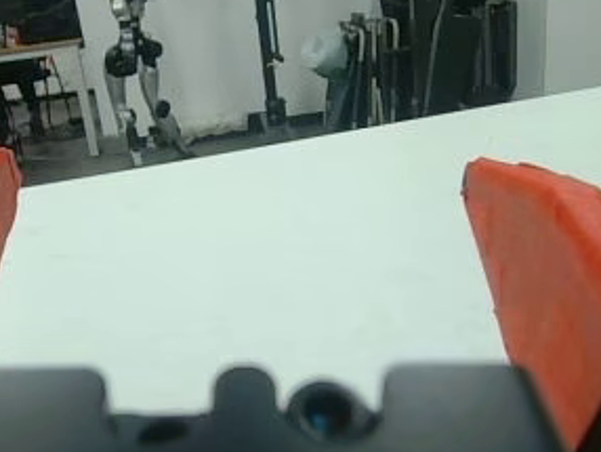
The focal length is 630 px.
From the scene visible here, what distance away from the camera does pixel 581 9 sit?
2.115 meters

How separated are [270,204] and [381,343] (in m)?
0.215

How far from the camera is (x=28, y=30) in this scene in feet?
10.176

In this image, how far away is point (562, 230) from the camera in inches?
3.86

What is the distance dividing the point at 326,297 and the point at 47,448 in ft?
0.951

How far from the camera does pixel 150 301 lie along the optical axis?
0.358m

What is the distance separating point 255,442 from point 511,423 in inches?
0.88

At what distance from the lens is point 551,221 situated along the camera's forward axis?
0.101 m

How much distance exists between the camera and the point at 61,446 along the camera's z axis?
0.053m

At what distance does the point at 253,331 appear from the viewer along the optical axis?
1.039ft

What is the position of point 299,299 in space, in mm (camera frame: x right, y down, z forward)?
(-1, 40, 343)

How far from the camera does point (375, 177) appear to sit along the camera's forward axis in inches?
20.84

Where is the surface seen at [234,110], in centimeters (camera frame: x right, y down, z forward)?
(-32.8, -57.0, 310.0)

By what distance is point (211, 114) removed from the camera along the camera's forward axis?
3.091 m

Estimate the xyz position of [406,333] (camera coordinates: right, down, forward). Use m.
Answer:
(0.049, 0.050, 0.303)
